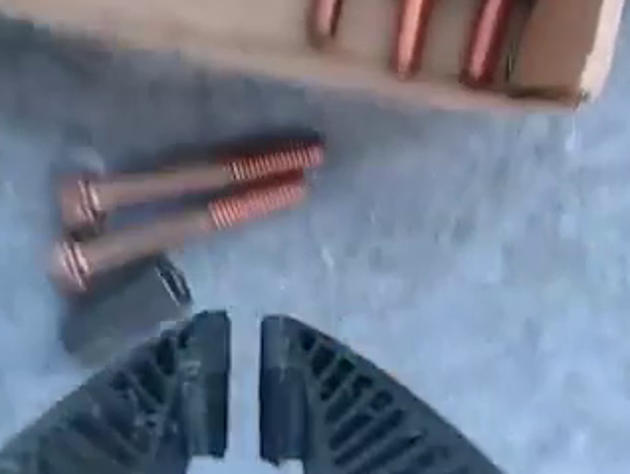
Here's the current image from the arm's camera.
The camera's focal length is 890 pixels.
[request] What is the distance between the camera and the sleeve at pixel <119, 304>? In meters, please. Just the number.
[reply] 0.263
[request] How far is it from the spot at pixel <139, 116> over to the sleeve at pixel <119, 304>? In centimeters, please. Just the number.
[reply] 5.5
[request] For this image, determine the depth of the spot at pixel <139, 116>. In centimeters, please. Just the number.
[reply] 26.6
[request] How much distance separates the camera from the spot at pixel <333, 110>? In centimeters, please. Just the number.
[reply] 25.8
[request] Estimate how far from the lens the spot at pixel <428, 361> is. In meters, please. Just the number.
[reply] 0.263
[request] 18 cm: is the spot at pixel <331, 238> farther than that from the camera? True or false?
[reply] True
